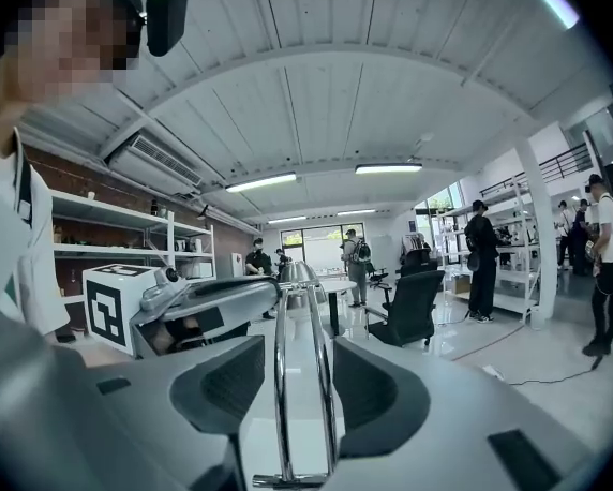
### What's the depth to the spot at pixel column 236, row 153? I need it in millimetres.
About 2322 mm from the camera.

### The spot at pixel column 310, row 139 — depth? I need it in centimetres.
About 226 cm from the camera.

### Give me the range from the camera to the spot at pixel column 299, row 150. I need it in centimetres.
Approximately 248 cm.

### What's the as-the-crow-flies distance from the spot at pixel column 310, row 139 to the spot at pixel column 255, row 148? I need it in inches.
approx 34 in

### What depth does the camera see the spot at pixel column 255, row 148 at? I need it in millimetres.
Approximately 2289 mm.

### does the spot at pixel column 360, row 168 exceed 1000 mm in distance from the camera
Yes

